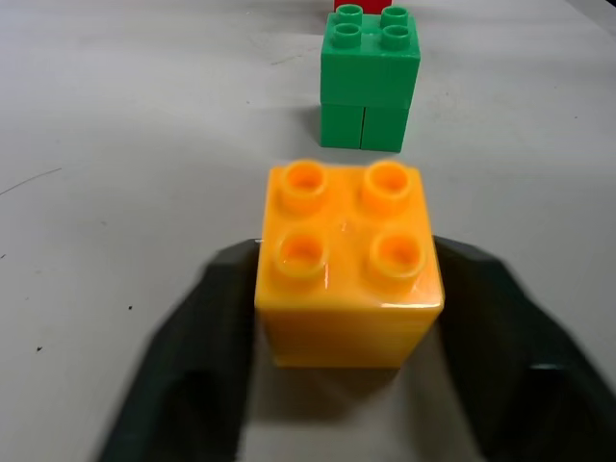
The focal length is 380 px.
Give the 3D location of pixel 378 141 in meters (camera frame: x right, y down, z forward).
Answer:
(0.025, -0.032, 0.140)

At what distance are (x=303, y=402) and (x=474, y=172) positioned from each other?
97 mm

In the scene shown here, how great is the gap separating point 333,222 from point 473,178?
75mm

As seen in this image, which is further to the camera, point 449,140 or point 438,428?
point 449,140

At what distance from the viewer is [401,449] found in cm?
7.7

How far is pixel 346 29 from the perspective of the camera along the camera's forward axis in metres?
0.124

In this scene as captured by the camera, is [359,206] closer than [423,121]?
Yes

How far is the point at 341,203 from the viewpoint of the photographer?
82 millimetres

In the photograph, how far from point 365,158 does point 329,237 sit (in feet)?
0.235

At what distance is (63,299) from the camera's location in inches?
3.95

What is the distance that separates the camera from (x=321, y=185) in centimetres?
8.1

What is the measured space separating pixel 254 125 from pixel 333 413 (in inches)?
4.39

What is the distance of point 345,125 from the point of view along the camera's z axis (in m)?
0.137

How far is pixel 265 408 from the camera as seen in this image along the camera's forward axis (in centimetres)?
8.1

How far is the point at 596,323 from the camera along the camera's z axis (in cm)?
9.1

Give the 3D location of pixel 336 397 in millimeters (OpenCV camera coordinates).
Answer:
(6, 38, 84)

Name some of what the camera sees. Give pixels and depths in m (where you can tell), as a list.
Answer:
- yellow-orange cube [347, 279]: 0.071 m
- green cube [370, 82]: 0.124 m
- red cube [364, 4]

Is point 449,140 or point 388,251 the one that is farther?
point 449,140
